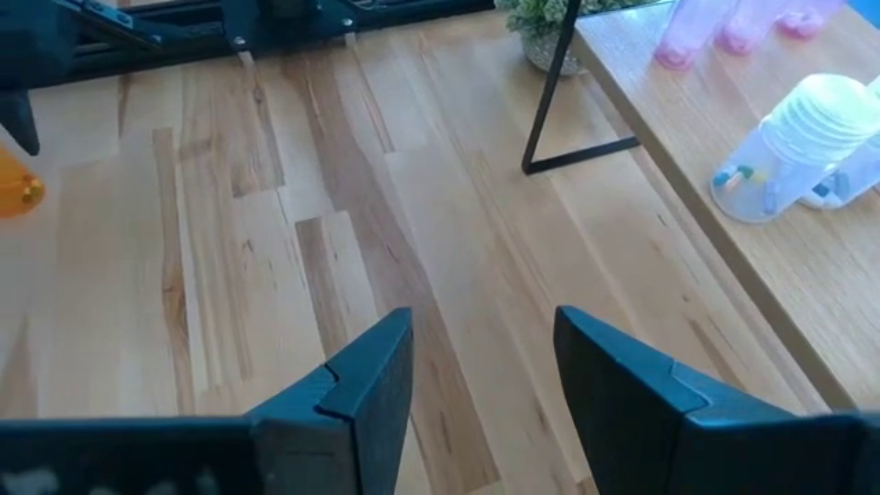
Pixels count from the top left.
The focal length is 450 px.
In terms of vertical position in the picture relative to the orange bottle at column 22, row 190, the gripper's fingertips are further down.
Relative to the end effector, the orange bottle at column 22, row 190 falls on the left.
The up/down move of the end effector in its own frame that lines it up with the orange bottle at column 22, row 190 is 0.9 in down.
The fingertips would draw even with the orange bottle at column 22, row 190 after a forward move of 9.7 in.
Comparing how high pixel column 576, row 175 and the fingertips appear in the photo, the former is higher.
